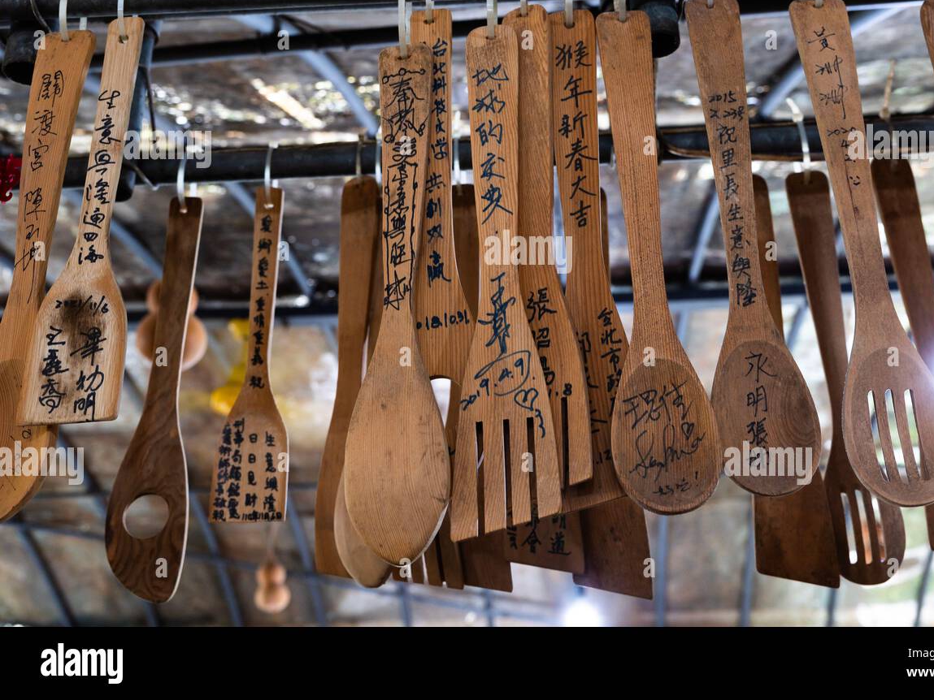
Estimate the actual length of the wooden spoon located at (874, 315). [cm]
30.5 cm end to end.

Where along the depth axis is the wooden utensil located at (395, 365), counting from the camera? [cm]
Approximately 84.0 cm.

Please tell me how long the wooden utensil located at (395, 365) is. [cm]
Estimated 30.0 cm.

